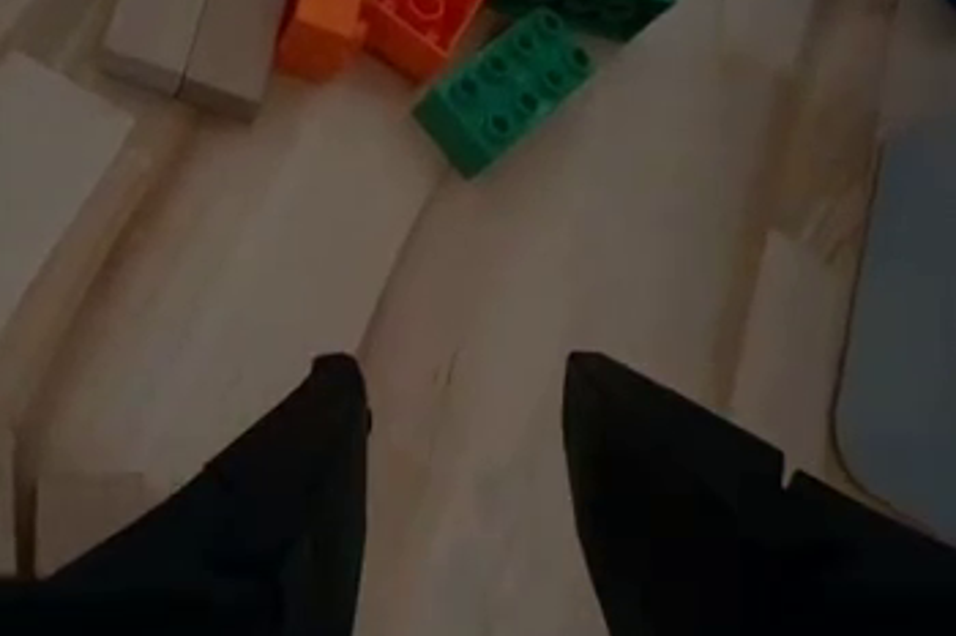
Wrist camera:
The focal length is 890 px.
In a horizontally mirrored copy of this shot, the green brick seen at (x=501, y=94) sits on which side of the tan wooden block seen at (x=148, y=39), left or right? Answer: Left
If the frame were rotated by two half-turns, where would the green brick seen at (x=501, y=94) sit relative to the tan wooden block seen at (x=148, y=39), left or right? Answer: Right
